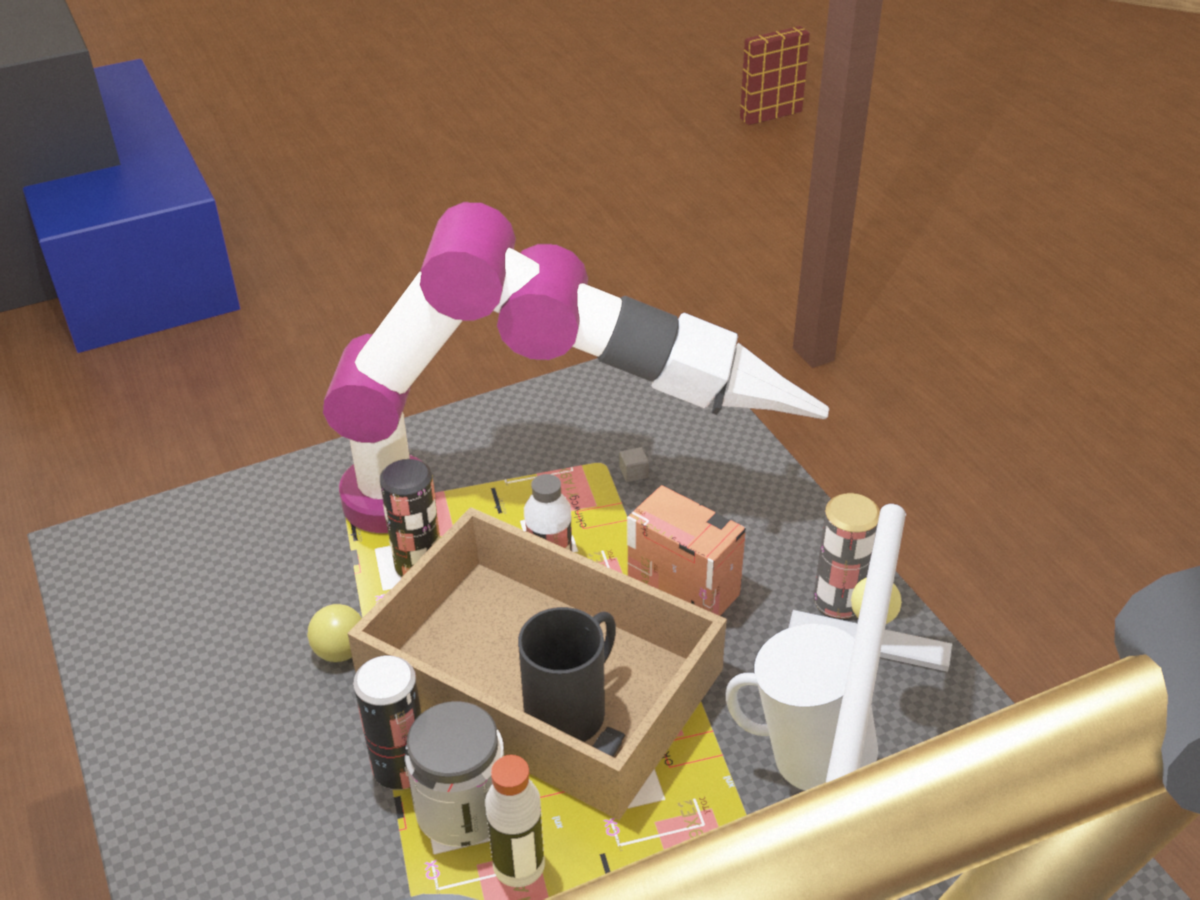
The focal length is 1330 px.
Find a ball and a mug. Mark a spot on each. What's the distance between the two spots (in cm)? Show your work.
Ball: pixel (332, 632), depth ~ 129.2 cm
Mug: pixel (560, 650), depth ~ 126.7 cm
Gap in the image plane ~ 22.3 cm
Depth gap = 129.2 - 126.7 = 2.5 cm
Straight-line distance = sqrt(gap in the image plane**2 + depth gap**2) = sqrt(22.3**2 + 2.5**2) = 22.4 cm
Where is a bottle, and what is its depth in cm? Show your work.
Pixel: (514, 823)
Edge pixels: (488, 823), (541, 818)
Size in pixels = sqrt((541 - 488)**2 + (823 - 818)**2) = 53 px
Actual size ~ 4.3 cm
Depth = focal length * actual size / size in pixels = 1330 * 4.3 / 53 = 107.9 cm
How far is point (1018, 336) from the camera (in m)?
2.82
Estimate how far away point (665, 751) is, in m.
1.24
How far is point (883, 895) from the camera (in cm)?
65.7
